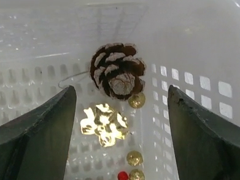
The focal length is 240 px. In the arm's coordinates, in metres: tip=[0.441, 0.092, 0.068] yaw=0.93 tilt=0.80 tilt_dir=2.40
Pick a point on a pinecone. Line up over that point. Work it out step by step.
Pinecone: at (116, 70)
Spot straight below the gripper: (121, 91)
Error right in the image ≈ -0.002 m
Error up in the image ≈ 0.013 m
Image right, in the arm's axes = (cos(yaw), sin(yaw)) = (cos(0.93), sin(0.93)) = (0.598, 0.802)
Image up, in the arm's axes = (-sin(yaw), cos(yaw)) = (-0.802, 0.598)
Move = error right * image right + error up * image up = -0.002 * (0.598, 0.802) + 0.013 * (-0.802, 0.598) = (-0.012, 0.006) m
Target = tip + move = (0.441, 0.092) + (-0.012, 0.006) = (0.429, 0.098) m
Length of the move = sqrt((-0.012)^2 + 0.006^2) = 0.013 m
Lined up already (within 0.02 m)? 0.013 < 0.02, so yes
